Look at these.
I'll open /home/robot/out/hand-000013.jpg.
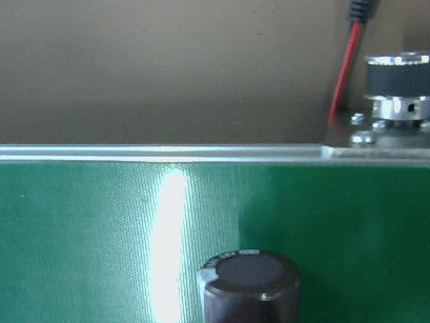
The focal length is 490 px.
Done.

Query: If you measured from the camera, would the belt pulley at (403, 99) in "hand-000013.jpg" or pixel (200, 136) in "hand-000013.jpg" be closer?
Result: The belt pulley at (403, 99) in "hand-000013.jpg".
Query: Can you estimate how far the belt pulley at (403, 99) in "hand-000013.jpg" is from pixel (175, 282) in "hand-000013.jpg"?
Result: 10.1 centimeters.
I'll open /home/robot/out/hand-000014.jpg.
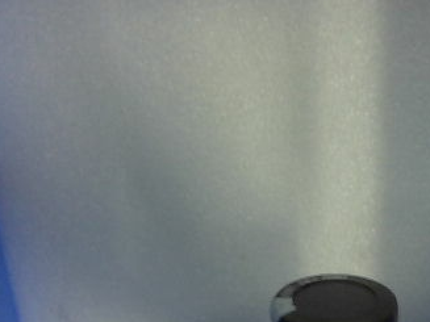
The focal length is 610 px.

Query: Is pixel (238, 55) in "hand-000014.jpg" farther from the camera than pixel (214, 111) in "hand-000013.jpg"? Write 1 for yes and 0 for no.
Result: 0
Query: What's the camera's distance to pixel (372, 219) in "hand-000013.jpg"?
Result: 14.8 centimeters.
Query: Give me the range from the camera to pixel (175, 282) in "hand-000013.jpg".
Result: 17.5 centimeters.
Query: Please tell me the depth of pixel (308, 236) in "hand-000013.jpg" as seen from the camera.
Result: 15.6 centimeters.
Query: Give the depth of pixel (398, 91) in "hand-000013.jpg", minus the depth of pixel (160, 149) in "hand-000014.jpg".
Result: -2.5 centimeters.
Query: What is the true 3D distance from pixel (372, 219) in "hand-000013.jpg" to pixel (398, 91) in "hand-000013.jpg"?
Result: 4.4 centimeters.
